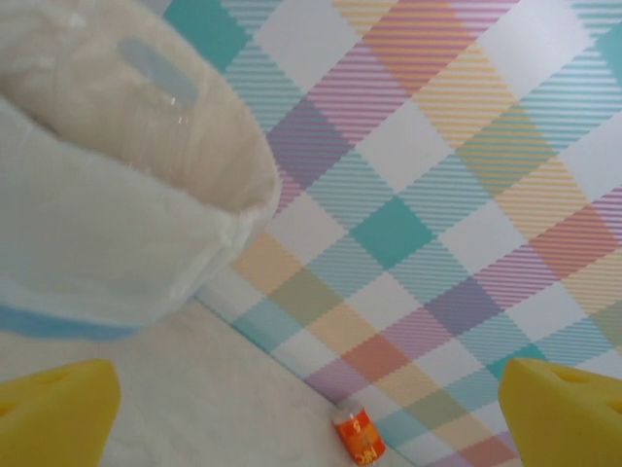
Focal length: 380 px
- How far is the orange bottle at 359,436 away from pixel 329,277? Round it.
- approx. 27 cm
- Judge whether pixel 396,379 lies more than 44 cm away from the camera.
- yes
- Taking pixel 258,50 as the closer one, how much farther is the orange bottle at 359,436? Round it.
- approx. 18 cm
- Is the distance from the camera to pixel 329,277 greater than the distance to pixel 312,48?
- yes
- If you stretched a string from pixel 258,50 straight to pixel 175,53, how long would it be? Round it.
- approx. 10 cm
